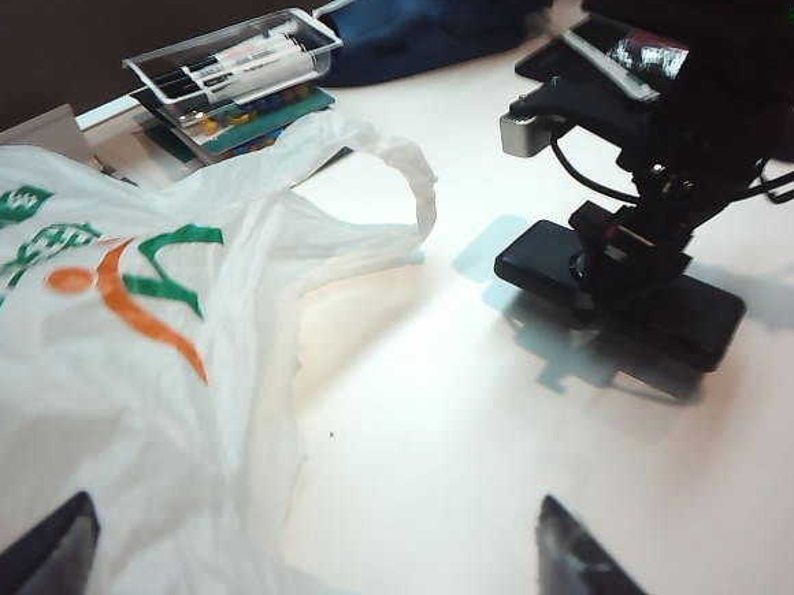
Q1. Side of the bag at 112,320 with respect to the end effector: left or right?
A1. Left

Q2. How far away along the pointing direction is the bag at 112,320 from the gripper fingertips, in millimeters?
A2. Around 143 millimeters

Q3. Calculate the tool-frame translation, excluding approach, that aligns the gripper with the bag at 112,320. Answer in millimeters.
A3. 96 millimeters to the left / 60 millimeters down

